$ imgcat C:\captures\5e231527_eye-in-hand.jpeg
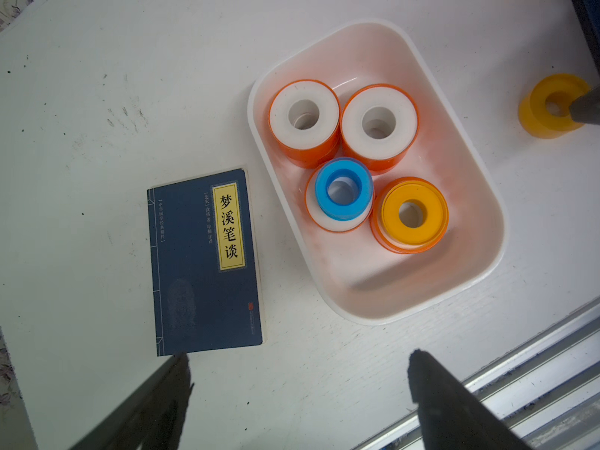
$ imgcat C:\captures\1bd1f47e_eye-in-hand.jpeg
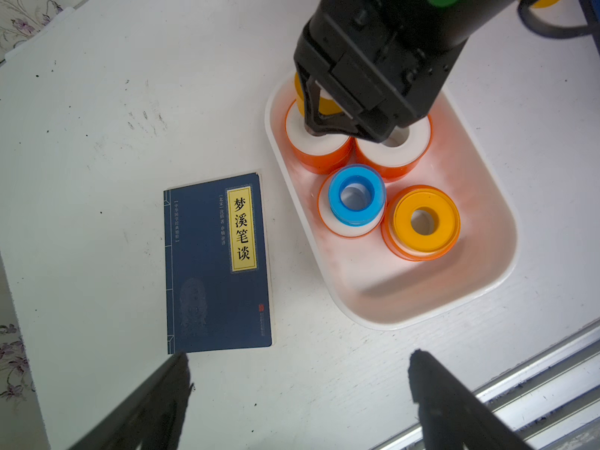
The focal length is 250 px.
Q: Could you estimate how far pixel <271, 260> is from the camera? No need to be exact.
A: approx. 30cm
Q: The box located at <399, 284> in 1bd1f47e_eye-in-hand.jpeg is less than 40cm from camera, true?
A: yes
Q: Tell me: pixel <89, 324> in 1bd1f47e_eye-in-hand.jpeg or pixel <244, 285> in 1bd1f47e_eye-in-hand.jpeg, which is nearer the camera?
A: pixel <244, 285> in 1bd1f47e_eye-in-hand.jpeg
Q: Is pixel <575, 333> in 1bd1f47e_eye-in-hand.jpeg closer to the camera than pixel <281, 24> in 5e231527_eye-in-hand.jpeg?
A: yes
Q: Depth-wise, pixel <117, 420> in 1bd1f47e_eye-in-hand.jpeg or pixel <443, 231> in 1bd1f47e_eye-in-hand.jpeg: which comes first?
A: pixel <117, 420> in 1bd1f47e_eye-in-hand.jpeg
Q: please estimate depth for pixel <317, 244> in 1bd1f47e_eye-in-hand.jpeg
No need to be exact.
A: approx. 23cm
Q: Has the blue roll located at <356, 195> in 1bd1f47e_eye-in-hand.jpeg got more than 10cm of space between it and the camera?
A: yes
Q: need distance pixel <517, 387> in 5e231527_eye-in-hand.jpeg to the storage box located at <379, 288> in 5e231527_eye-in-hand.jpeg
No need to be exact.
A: approx. 15cm
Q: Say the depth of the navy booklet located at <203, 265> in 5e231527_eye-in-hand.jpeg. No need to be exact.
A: approx. 29cm
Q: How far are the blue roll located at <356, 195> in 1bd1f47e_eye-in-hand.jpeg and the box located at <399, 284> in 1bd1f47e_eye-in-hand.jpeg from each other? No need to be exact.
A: approx. 10cm
